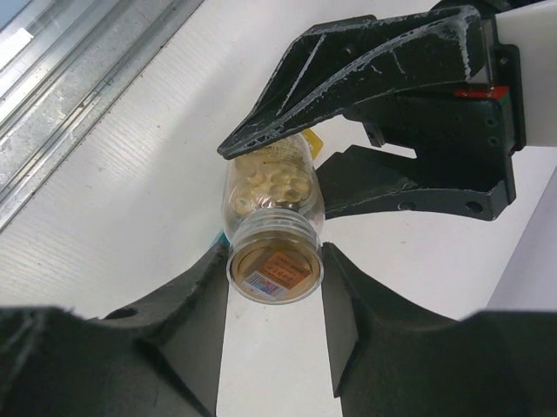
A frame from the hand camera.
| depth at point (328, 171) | 21.3 centimeters. |
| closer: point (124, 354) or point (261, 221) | Point (124, 354). |
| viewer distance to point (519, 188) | 66.7 centimeters. |
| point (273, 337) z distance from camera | 41.7 centimeters. |
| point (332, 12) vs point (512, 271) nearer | Point (332, 12). |
